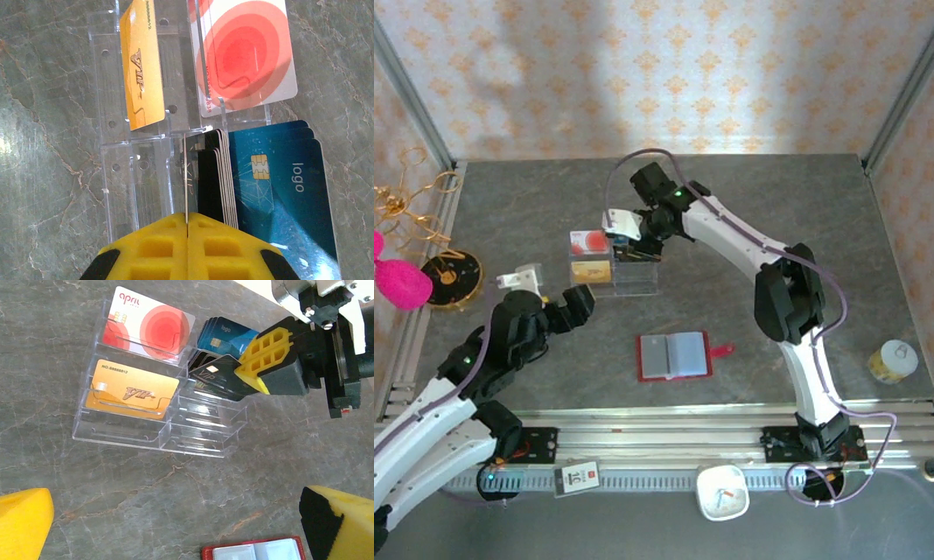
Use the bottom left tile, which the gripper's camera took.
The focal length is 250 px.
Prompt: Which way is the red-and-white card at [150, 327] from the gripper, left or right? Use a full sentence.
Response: Horizontally, the red-and-white card at [150, 327] is offset from the gripper to the left.

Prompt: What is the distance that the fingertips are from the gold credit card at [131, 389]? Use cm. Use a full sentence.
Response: The gold credit card at [131, 389] sits 17.7 centimetres from the gripper's fingertips.

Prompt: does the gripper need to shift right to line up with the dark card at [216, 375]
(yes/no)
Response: Yes

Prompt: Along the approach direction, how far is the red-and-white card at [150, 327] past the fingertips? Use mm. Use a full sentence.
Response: The fingertips would draw even with the red-and-white card at [150, 327] after a forward move of 193 millimetres.

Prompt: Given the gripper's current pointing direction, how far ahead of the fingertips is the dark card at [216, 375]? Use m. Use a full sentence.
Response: The forward distance from the fingertips along the tool axis to the dark card at [216, 375] is 0.191 metres.

